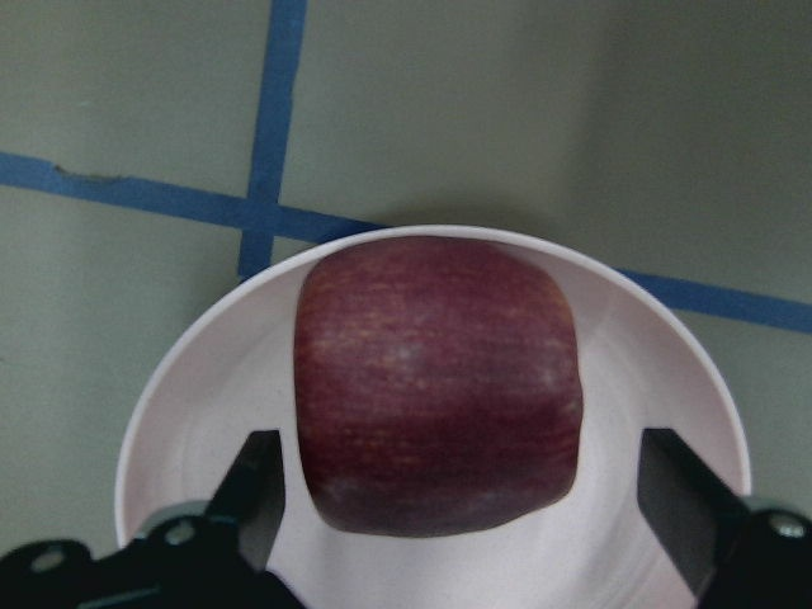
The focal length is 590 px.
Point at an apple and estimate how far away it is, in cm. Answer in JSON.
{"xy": [438, 383], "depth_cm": 11.8}
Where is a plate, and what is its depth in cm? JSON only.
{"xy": [585, 552], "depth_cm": 21.8}
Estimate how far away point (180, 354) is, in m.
0.17
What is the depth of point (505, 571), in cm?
22.0
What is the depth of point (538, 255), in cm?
16.1
